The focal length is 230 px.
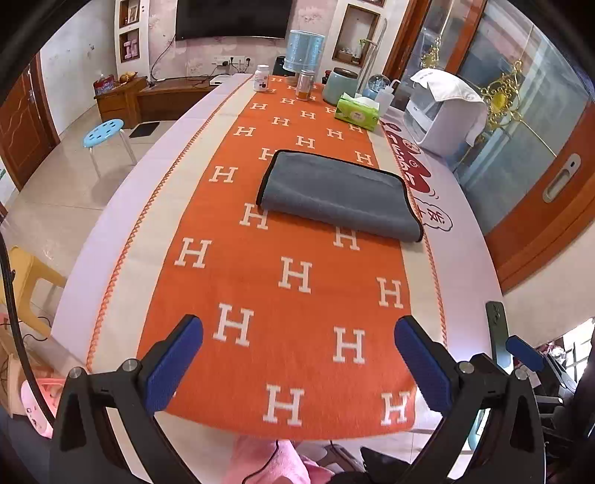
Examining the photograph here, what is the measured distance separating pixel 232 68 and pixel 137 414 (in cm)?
249.8

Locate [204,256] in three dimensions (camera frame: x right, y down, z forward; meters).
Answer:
(-0.128, 0.006, 0.304)

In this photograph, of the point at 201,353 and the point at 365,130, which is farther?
the point at 365,130

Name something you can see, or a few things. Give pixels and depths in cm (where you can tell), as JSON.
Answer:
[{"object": "blue container", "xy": [303, 52]}, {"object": "grey towel", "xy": [340, 194], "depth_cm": 39.7}, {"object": "white appliance", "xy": [443, 112], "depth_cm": 50.2}, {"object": "blue stool", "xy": [106, 134]}, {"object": "green tissue box", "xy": [357, 114], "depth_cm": 58.4}, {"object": "orange H-patterned cloth", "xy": [283, 283], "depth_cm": 30.5}]

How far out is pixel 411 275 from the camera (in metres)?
0.352

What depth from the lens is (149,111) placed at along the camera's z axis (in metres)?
1.641

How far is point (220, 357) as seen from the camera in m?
0.239

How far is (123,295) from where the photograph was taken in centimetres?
24.6

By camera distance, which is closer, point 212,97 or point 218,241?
point 218,241

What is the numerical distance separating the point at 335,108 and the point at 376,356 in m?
0.757

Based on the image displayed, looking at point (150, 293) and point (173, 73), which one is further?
point (173, 73)

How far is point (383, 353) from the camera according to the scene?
0.275 m

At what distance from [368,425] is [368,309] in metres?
0.165

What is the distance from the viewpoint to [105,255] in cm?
26.7

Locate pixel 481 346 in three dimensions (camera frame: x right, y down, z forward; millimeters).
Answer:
(352, 179, 300)

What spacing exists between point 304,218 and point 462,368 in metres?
0.329

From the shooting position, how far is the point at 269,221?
0.356 metres

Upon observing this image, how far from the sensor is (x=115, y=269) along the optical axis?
10.27 inches
